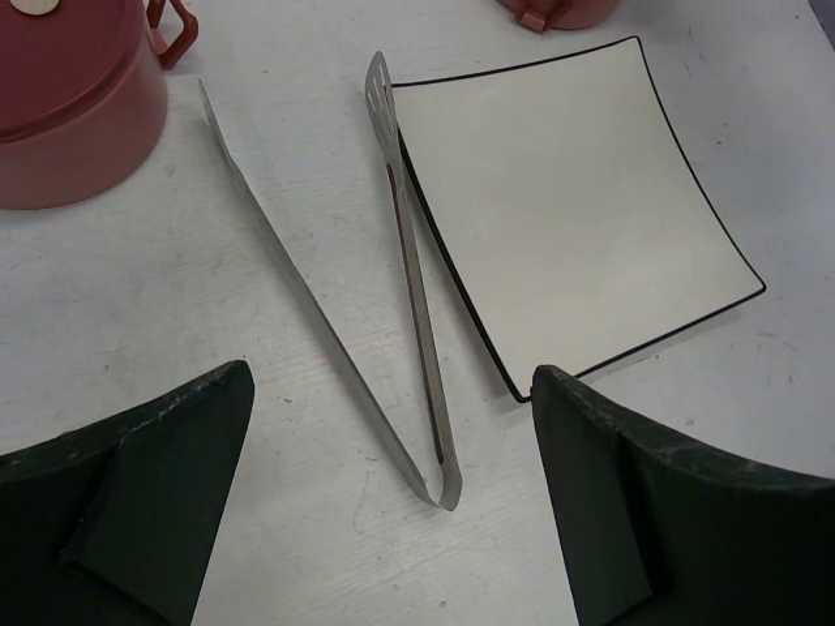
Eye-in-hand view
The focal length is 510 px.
how far is the lid located at <68, 52> off the gripper centerline, left or right? Answer in mm. Positive means right.
-153
The gripper tips — how far from the looped handle located at <170, 55>? Answer in mm.
267
Is the lid located at <68, 52> still farther away than 90 millimetres along the line the tool tip is pointing? Reply YES or NO.
YES
